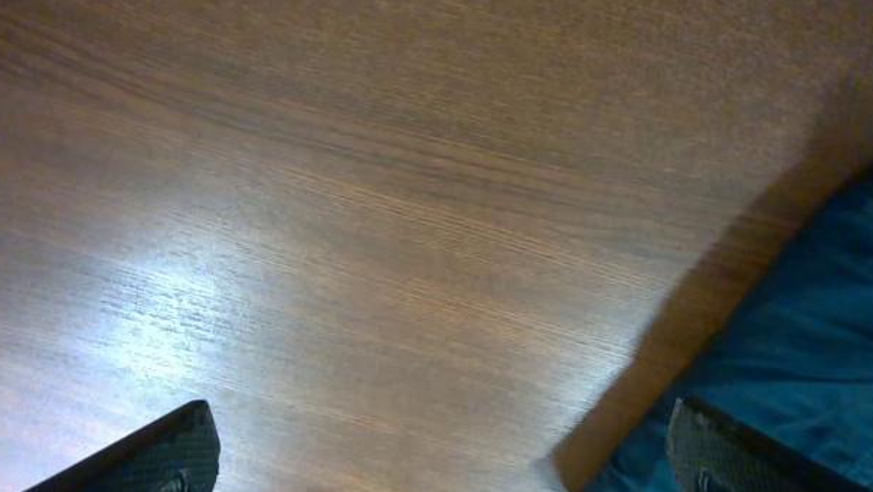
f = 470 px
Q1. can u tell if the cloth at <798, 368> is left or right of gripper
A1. right

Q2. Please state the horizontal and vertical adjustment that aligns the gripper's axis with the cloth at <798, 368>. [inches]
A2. right 6.9 in, down 3.1 in

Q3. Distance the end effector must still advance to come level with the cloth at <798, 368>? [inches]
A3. 4.4 in

